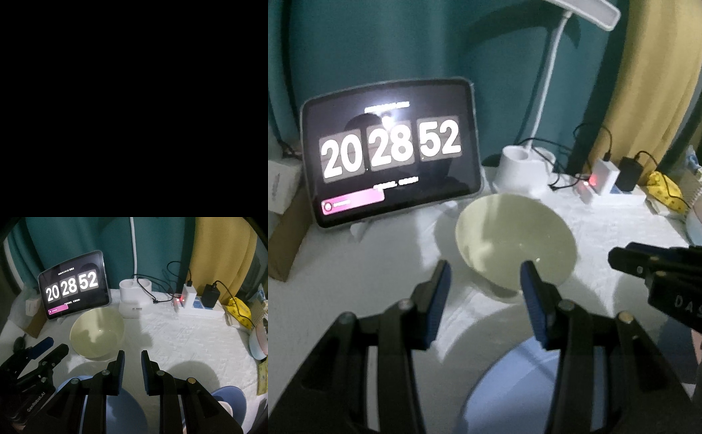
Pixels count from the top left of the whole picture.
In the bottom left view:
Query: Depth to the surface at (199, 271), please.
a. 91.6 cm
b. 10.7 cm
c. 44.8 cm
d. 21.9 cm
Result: d
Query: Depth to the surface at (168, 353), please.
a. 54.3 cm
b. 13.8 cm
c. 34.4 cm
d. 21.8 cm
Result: d
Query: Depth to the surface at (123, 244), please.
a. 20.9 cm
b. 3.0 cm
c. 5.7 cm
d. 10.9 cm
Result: a
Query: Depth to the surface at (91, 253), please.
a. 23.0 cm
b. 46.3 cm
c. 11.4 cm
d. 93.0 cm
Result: a
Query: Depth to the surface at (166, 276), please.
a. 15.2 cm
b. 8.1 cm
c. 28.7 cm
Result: c
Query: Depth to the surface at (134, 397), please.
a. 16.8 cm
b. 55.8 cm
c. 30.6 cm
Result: a
